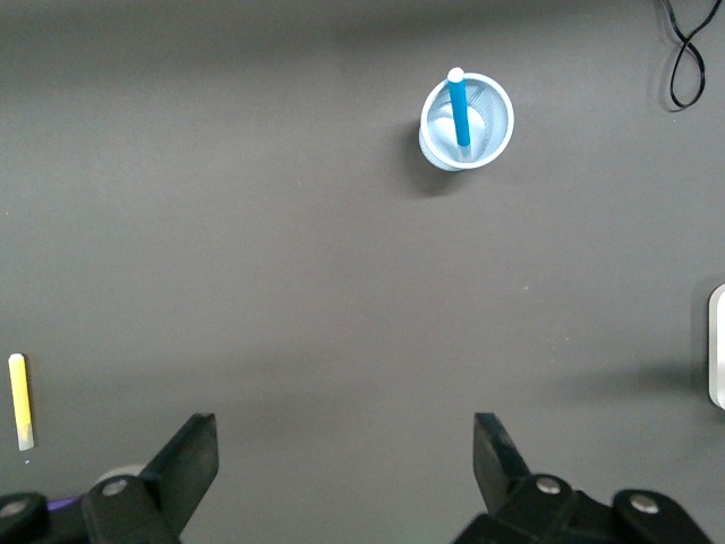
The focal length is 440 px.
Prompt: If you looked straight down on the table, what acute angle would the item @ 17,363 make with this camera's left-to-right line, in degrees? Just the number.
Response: 89

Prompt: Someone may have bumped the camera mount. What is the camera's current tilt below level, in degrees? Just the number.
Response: 82

